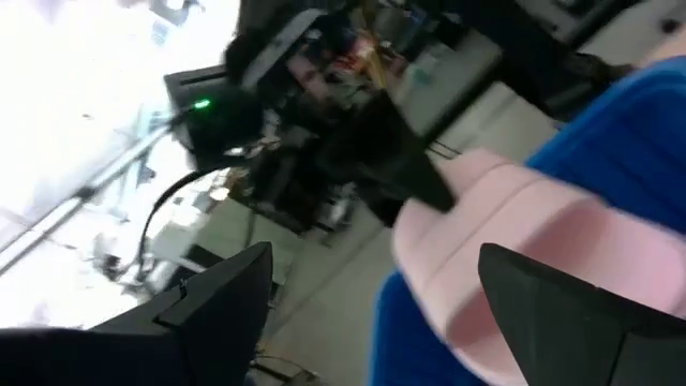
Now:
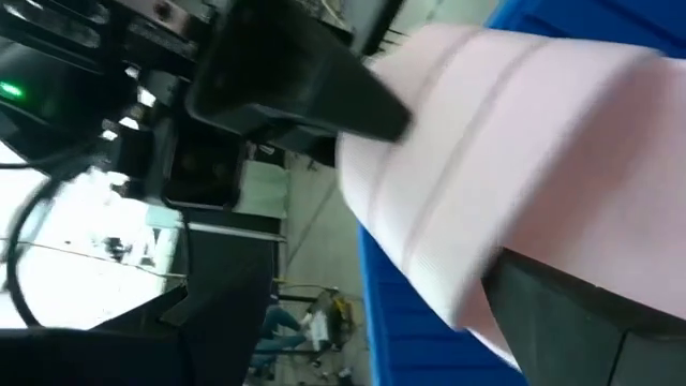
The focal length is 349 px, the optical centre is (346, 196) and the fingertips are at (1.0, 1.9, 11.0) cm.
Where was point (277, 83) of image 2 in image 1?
[379, 155]
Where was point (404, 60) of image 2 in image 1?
[461, 166]
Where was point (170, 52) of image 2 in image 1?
[316, 118]
